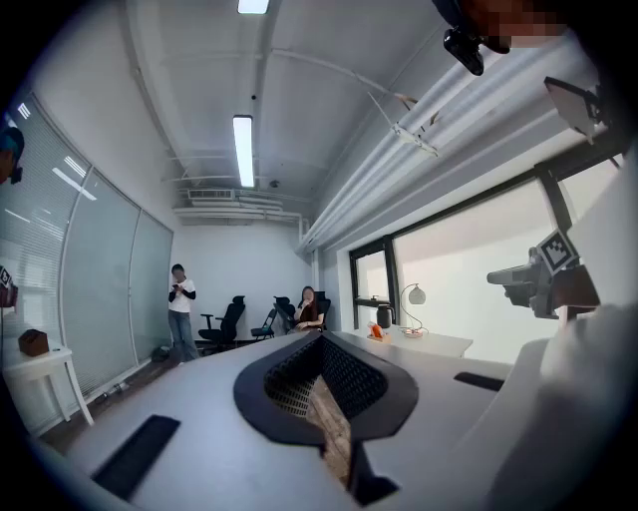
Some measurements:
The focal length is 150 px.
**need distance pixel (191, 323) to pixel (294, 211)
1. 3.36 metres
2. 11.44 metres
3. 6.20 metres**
1

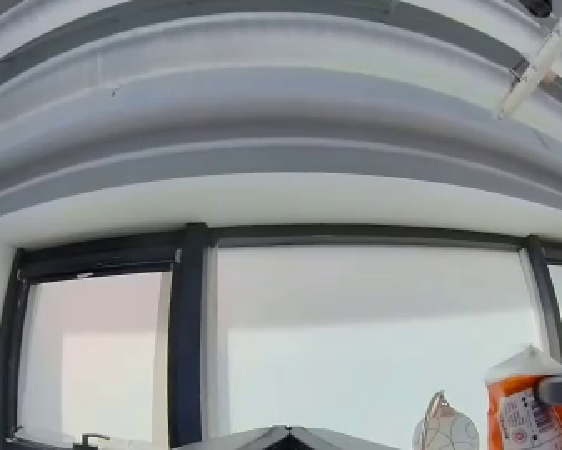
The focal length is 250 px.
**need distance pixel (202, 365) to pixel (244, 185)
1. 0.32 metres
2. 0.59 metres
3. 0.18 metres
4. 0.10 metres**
2

